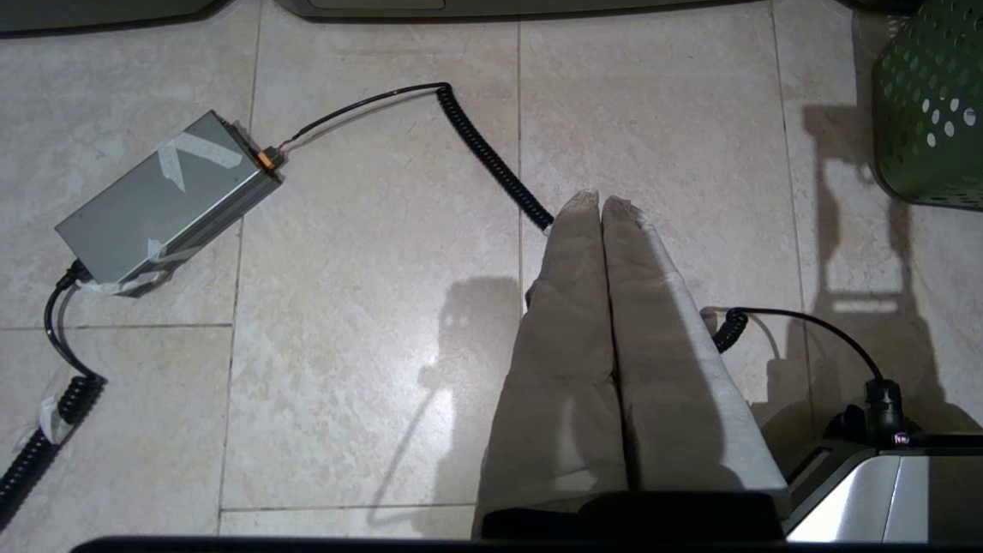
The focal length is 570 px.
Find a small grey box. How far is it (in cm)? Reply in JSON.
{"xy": [165, 208], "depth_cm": 61.8}
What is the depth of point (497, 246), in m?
0.67
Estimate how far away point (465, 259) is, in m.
0.67
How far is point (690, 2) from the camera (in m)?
0.70
